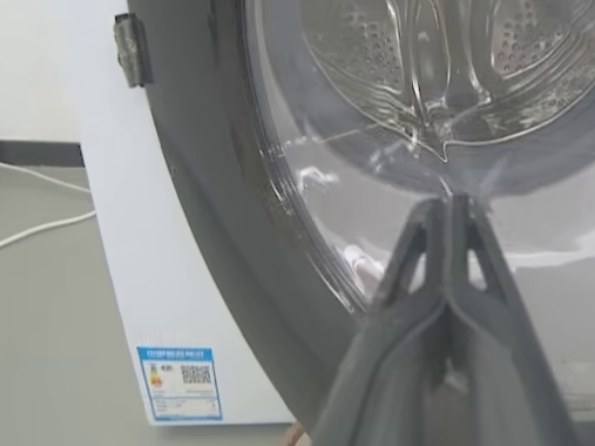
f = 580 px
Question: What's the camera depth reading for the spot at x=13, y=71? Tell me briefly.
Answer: Maybe 44.2 inches.

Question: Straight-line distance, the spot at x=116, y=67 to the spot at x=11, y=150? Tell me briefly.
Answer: About 33.9 inches apart.

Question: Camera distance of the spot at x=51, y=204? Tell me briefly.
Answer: 44.3 inches.

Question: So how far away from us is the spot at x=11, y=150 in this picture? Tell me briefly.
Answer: 48.0 inches or so.

